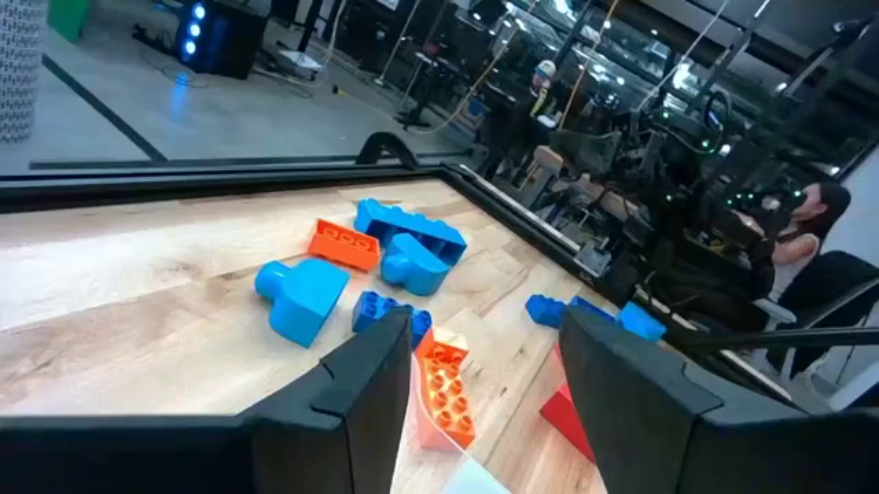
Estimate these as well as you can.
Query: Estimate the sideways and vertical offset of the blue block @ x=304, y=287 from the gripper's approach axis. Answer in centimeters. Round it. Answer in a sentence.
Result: The alignment correction needed for the blue block @ x=304, y=287 in the gripper's frame is 10 cm to the left and 6 cm down.
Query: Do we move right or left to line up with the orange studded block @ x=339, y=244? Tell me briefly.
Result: Hmm, left.
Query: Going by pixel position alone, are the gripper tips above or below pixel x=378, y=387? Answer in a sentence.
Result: In the picture, the gripper tips are above pixel x=378, y=387.
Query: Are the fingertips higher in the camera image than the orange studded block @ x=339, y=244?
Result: No.
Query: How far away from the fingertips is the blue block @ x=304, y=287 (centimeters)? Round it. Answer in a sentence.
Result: The gap is 20 cm.
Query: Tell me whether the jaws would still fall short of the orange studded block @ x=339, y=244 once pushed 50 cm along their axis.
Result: no
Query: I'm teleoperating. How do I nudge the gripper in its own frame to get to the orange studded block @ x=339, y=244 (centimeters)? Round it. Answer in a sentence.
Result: Move 10 cm to the left, 7 cm down and 26 cm forward.
